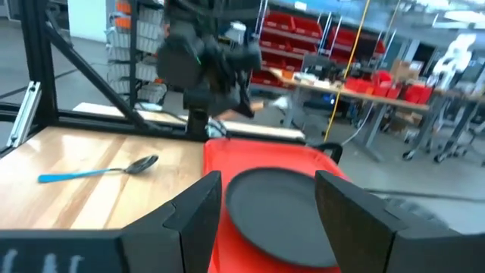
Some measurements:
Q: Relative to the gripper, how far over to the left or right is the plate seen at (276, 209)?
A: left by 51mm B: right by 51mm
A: B
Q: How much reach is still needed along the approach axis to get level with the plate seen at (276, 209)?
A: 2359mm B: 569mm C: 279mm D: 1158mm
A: C
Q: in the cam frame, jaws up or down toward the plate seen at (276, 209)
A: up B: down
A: B
